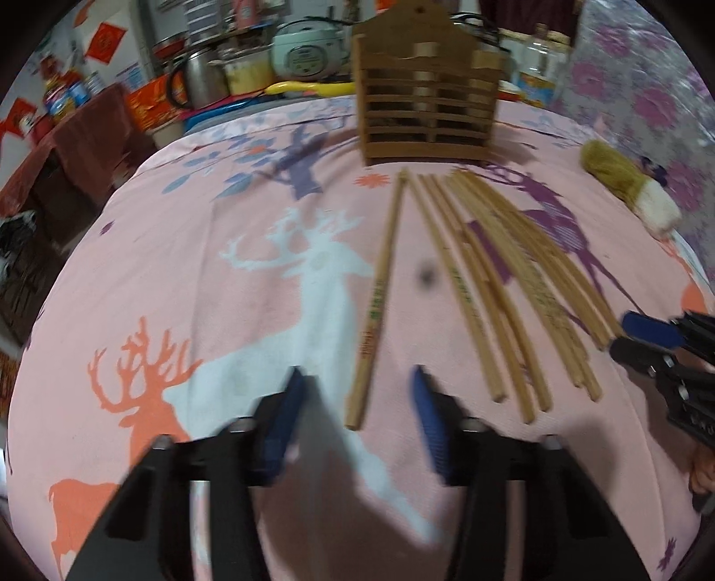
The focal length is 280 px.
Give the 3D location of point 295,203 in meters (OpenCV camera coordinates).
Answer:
(-0.051, -0.081, 0.206)

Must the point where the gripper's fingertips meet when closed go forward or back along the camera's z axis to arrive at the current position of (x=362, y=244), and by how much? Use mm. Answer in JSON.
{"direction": "forward", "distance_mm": 45}

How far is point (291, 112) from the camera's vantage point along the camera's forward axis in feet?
1.23

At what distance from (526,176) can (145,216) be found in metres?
0.42

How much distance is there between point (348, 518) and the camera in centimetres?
8.7

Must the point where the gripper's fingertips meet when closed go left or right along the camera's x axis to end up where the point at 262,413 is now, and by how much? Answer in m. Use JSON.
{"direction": "left", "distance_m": 0.033}

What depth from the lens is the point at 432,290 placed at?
15.4cm

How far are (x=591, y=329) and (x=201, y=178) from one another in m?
0.39

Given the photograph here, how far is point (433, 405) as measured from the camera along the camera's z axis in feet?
0.30

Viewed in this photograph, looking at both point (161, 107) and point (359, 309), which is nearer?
point (359, 309)

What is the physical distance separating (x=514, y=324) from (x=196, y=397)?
6.92 inches

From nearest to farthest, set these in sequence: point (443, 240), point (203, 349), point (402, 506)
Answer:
1. point (402, 506)
2. point (203, 349)
3. point (443, 240)

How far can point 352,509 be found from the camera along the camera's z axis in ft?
0.29

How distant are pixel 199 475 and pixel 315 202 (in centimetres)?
19.7

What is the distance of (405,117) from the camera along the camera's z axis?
214 millimetres

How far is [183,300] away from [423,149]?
0.25 m

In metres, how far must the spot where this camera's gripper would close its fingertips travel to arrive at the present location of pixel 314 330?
0.03

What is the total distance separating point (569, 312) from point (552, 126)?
0.55 metres

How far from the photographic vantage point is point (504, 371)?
123 mm

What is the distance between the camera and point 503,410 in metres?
0.11

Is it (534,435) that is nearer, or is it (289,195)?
(534,435)

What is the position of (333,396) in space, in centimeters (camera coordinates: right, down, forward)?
(-1.2, 4.2, 12.0)

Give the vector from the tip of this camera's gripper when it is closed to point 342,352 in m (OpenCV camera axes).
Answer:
(-0.008, -0.011, 0.002)

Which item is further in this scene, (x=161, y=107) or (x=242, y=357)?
(x=161, y=107)

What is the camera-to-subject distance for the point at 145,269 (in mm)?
174

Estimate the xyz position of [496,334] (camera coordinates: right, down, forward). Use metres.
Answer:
(0.074, 0.017, 0.135)

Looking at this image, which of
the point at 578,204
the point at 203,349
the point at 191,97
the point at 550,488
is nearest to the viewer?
the point at 550,488
